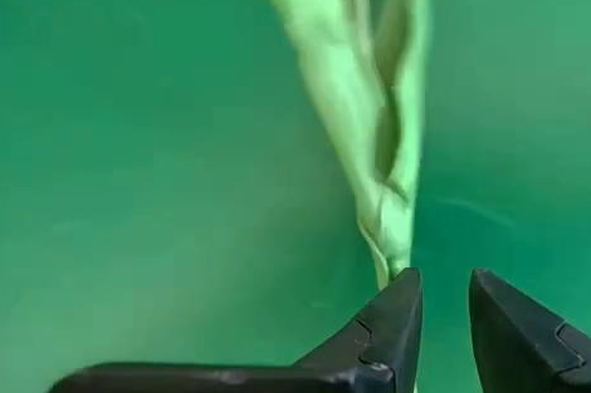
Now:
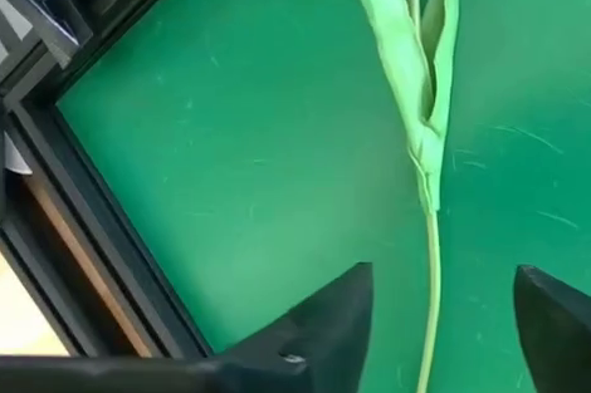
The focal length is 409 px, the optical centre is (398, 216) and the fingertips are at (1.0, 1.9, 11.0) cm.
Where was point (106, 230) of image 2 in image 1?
out of view
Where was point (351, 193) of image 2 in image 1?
[233, 264]
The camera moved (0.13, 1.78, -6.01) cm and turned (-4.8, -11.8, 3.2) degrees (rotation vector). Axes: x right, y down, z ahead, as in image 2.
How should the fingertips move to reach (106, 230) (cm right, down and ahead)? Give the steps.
Match in image 1: out of view, so can't triangulate
Estimated depth ≈ 22.5 cm
Right of the camera ≈ -16.3 cm
Down from the camera ≈ 0.8 cm
From the fingertips = (right, down, depth) − fingertips = (-16.3, 0.8, 22.5) − (1.0, 1.9, 11.0) = (-17.3, -1.1, 11.5) cm
Is that point where the fingertips would close? no
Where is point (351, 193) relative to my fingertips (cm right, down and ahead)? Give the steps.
Match in image 1: (233, 264)
Lens distortion: small
Corrected for the turn = (233, 264) rotated by (4.8, 11.8, -3.2) degrees = (327, 234)
Shift in y = 234 − 193 = 41 px
Pixels from centre = 234 − 216 = 18 px
Depth = (focal length × move down − pixels from centre × move ahead) ÷ shift = (409 × 1.78 − 18 × (-6.01)) ÷ 41 = (728.02 − (-108.18)) ÷ 41 = 836.2 ÷ 41 = 20.4 cm
Right of the camera = (x − centre x) × depth ÷ focal length = (351 − 398) × 20.4 ÷ 409 = -2.3 cm
Down from the camera = (y − centre y) × depth ÷ focal length = (193 − 216) × 20.4 ÷ 409 = -1.1 cm
From the fingertips = (right, down, depth) − fingertips = (-2.3, -1.1, 20.4) − (1.0, 1.9, 11.0) = (-3.3, -3.0, 9.4) cm
Is that point where the fingertips would close? no
